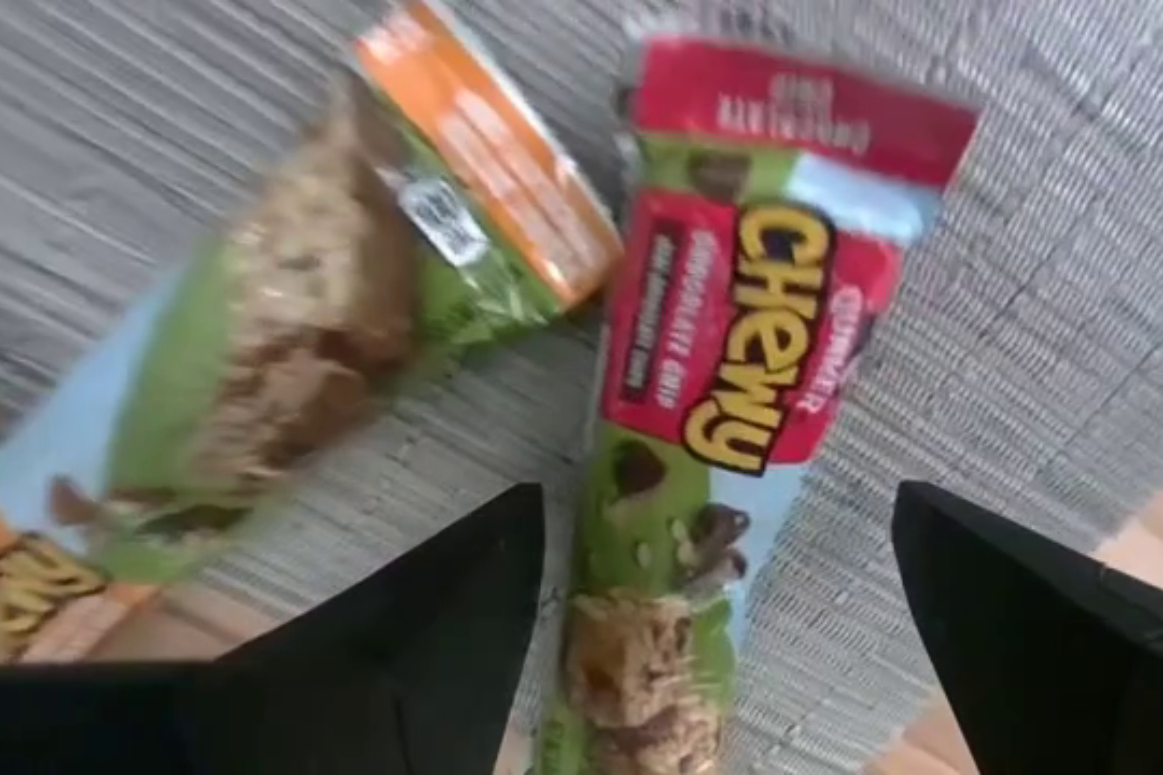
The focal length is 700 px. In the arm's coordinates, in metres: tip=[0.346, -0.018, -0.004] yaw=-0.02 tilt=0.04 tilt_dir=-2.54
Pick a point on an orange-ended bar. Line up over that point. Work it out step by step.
Orange-ended bar: at (309, 354)
Where the gripper would land: (723, 508)
Gap right in the picture: about -0.056 m
Gap up in the picture: about 0.029 m
Picture right, in the arm's axes = (cos(yaw), sin(yaw)) = (cos(-0.02), sin(-0.02)) = (1.000, -0.020)
Picture up, in the arm's axes = (-sin(yaw), cos(yaw)) = (0.020, 1.000)
Move = gap right * picture right + gap up * picture up = -0.056 * (1.000, -0.020) + 0.029 * (0.020, 1.000) = (-0.055, 0.030) m
New position = tip + move = (0.346, -0.018) + (-0.055, 0.030) = (0.291, 0.012) m
Distance to move = sqrt((-0.055)^2 + 0.030^2) = 0.063 m
Lined up already (within 0.02 m)? 0.063 >= 0.02, so no
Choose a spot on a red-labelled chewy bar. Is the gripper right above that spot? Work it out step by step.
Red-labelled chewy bar: at (713, 485)
Where the gripper would land: (723, 508)
Gap right in the picture: about -0.002 m
Gap up in the picture: about 0.012 m
Picture right, in the arm's axes = (cos(yaw), sin(yaw)) = (cos(-0.02), sin(-0.02)) = (1.000, -0.020)
Picture up, in the arm's axes = (-sin(yaw), cos(yaw)) = (0.020, 1.000)
Move = gap right * picture right + gap up * picture up = -0.002 * (1.000, -0.020) + 0.012 * (0.020, 1.000) = (-0.002, 0.012) m
New position = tip + move = (0.346, -0.018) + (-0.002, 0.012) = (0.344, -0.006) m
Distance to move = sqrt((-0.002)^2 + 0.012^2) = 0.012 m
Lined up (within 0.02 m)? 0.012 < 0.02, so yes
